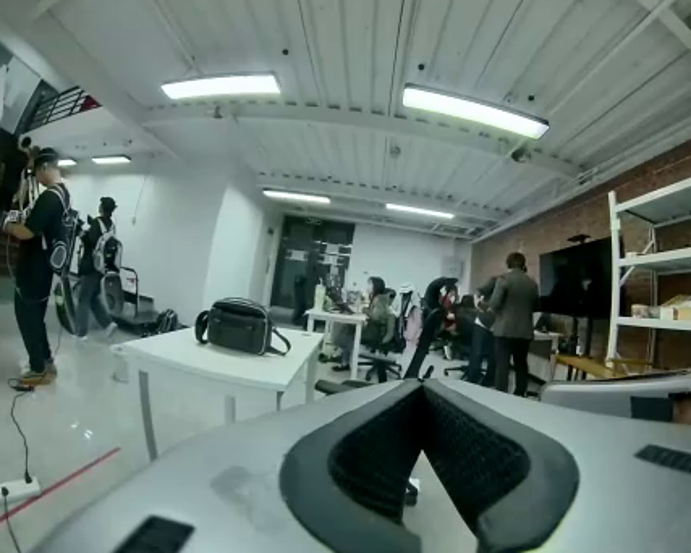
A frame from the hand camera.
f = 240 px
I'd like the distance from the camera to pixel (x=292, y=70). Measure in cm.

Approximately 189.3 centimetres.

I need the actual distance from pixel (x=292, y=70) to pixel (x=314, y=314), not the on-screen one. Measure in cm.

Just about 234.3 centimetres.

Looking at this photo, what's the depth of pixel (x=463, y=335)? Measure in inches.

Looks like 115.4 inches.

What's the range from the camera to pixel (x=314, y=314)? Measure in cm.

Maybe 253.8 centimetres.

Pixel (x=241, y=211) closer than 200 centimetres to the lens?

No.

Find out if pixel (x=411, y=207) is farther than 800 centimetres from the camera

No.

